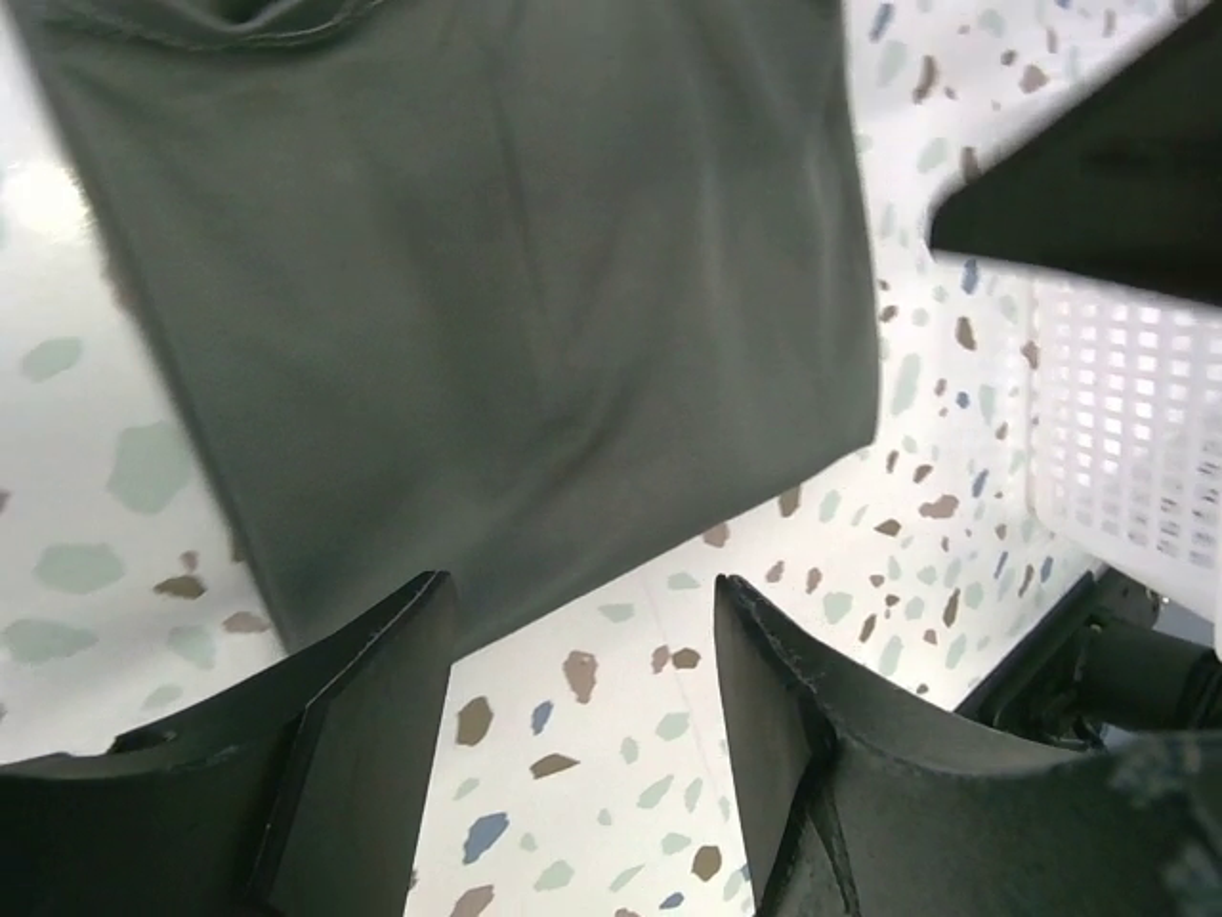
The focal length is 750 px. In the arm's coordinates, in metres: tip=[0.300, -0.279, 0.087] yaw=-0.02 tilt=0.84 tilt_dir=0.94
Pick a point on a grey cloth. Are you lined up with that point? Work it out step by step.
Grey cloth: at (499, 281)
Spot straight below the gripper: (443, 506)
Gap right in the picture ~ 0.018 m
Gap up in the picture ~ 0.062 m
Picture right, in the arm's axes = (cos(yaw), sin(yaw)) = (cos(-0.02), sin(-0.02)) = (1.000, -0.020)
Picture up, in the arm's axes = (-sin(yaw), cos(yaw)) = (0.020, 1.000)
Move = gap right * picture right + gap up * picture up = 0.018 * (1.000, -0.020) + 0.062 * (0.020, 1.000) = (0.019, 0.062) m
Target = tip + move = (0.300, -0.279) + (0.019, 0.062) = (0.319, -0.217) m
Length of the move = sqrt(0.019**2 + 0.062**2) = 0.065 m
Lined up (within 0.02 m)? 0.065 >= 0.02, so no
